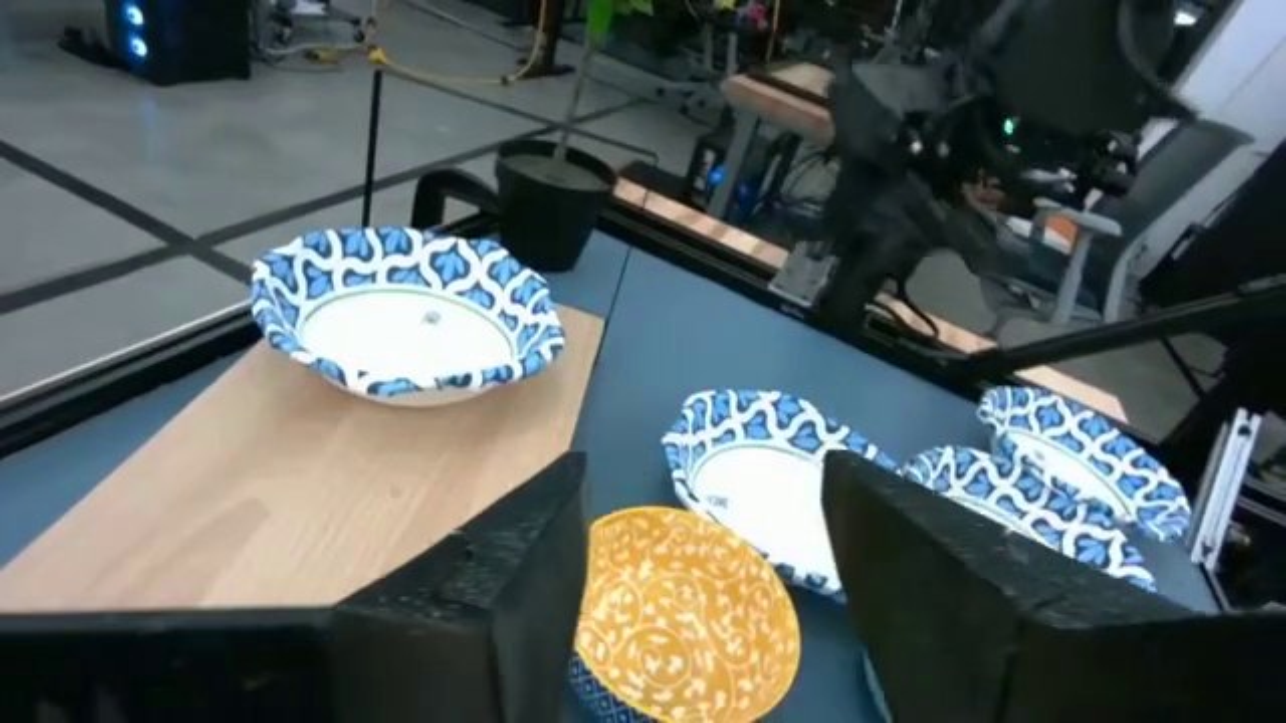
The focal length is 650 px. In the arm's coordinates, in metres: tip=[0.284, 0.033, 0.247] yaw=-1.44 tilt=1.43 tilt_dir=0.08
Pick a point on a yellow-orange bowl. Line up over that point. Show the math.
Yellow-orange bowl: at (674, 615)
Spot straight below the gripper: below the picture
Error right in the picture ≈ 0.072 m
Error up in the picture ≈ 0.162 m
Picture right, in the arm's axes = (cos(yaw), sin(yaw)) = (cos(-1.44), sin(-1.44)) = (0.130, -0.991)
Picture up, in the arm's axes = (-sin(yaw), cos(yaw)) = (0.991, 0.130)
Move = error right × picture right + error up × picture up = 0.072 × (0.130, -0.991) + 0.162 × (0.991, 0.130) = (0.170, -0.050) m
New position = tip + move = (0.284, 0.033) + (0.170, -0.050) = (0.454, -0.017) m
Distance to move = √(0.170² + (-0.050)²) = 0.177 m
Lined up before moving (within 0.02 m)? 0.177 ≥ 0.02, so no
